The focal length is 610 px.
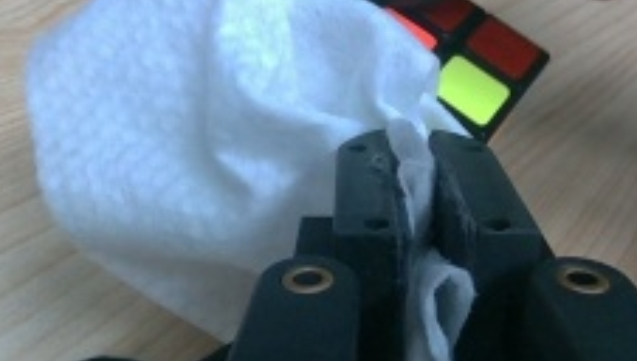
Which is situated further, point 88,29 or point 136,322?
point 136,322

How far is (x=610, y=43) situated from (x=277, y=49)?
19.2cm

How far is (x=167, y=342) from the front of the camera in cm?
14.0

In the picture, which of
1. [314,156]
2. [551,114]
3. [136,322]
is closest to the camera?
[314,156]

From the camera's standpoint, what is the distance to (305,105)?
0.097m

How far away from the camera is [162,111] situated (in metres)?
0.101

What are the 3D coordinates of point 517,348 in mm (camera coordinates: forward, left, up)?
(73, -24, -20)

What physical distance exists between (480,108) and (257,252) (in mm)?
57

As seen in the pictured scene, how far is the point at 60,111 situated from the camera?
10.6cm

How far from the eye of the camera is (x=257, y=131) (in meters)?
0.096

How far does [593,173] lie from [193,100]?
0.485 ft

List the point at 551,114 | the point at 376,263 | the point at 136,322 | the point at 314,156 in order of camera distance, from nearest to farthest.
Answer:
1. the point at 376,263
2. the point at 314,156
3. the point at 136,322
4. the point at 551,114

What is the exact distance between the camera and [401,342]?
7.4 centimetres

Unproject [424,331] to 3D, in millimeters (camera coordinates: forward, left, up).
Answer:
(73, -13, -18)

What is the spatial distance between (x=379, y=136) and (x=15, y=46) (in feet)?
0.431

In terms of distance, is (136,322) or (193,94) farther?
(136,322)

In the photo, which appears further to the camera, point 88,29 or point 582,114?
point 582,114

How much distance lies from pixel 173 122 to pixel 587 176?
0.483 feet

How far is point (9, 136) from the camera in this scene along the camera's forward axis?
0.161 meters

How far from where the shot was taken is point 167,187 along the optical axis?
0.326ft

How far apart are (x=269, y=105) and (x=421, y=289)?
0.037 m

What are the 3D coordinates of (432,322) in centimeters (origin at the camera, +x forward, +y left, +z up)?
(7.3, -1.4, -1.7)

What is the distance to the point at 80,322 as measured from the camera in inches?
5.45
